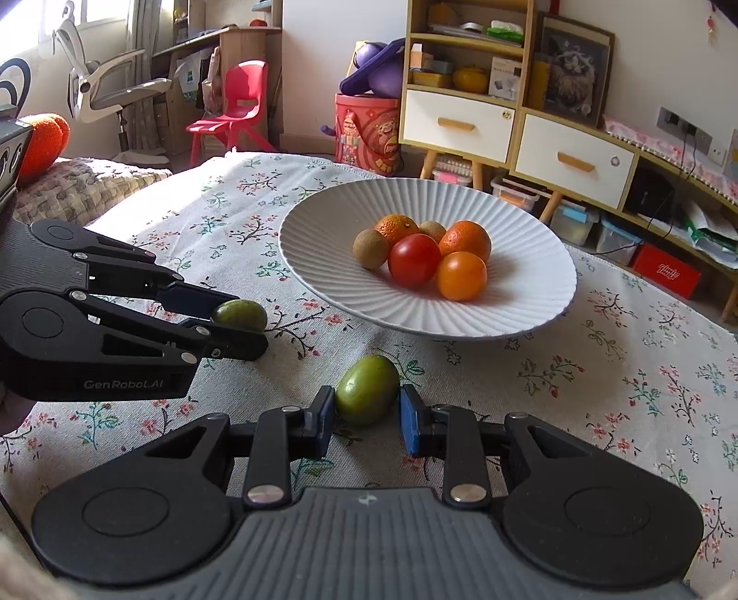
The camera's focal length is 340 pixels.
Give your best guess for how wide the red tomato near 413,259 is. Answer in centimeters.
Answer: Something like 3.6 cm.
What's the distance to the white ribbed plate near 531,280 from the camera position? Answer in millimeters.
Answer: Depth: 217 mm.
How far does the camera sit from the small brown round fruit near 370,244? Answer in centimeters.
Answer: Around 22.8 cm.
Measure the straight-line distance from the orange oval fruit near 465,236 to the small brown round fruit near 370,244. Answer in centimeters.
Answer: ~6.6 cm
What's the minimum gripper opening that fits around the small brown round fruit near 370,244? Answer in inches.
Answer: Probably around 1.0 in.
